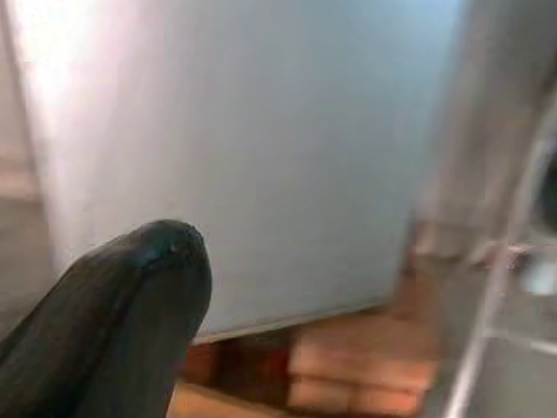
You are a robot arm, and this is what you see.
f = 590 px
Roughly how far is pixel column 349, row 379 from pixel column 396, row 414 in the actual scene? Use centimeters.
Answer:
10.1
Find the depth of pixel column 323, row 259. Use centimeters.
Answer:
80.5
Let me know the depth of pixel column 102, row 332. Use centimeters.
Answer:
6.9
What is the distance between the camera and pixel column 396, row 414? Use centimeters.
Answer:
88.4
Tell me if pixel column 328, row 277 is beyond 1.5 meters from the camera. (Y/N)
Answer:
N
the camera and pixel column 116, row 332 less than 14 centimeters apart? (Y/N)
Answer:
Y
